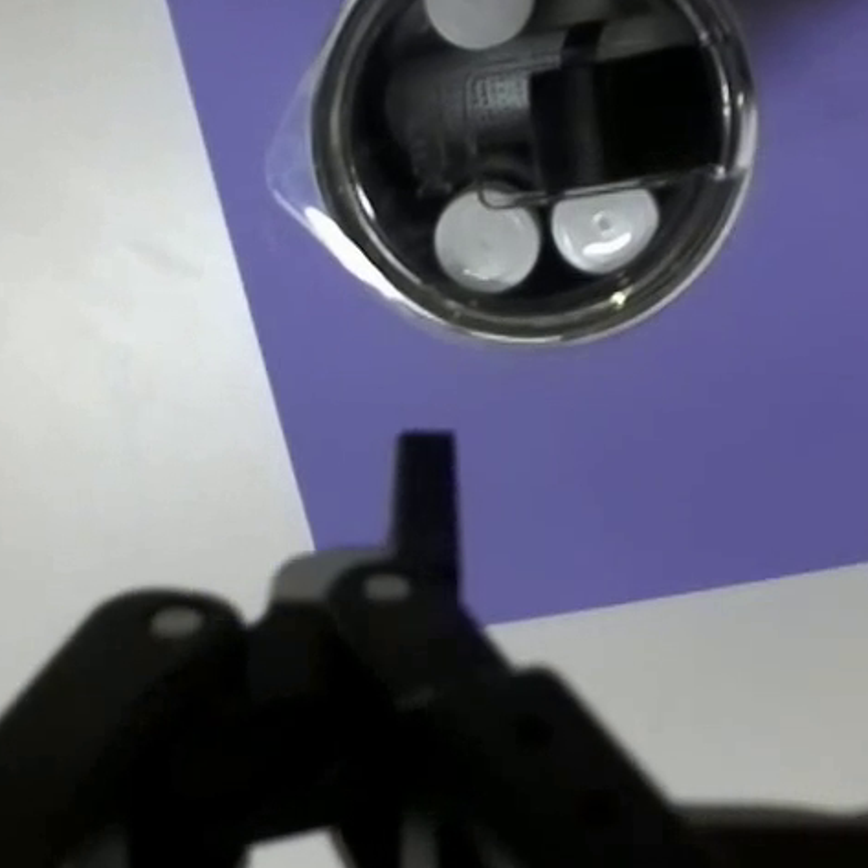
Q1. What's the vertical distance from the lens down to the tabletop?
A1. The lens's height over the tabletop is 0.356m.

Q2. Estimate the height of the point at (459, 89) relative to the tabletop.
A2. The point at (459, 89) is 0.088m above the tabletop.

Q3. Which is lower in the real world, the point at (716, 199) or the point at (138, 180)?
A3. Of the point at (716, 199) and the point at (138, 180), the point at (138, 180) is lower.

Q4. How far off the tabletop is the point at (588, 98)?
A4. Relative to the tabletop, the height of the point at (588, 98) is 0.093m.

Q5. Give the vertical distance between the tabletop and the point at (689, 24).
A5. Measured up from the tabletop, the point at (689, 24) is at 0.096m.

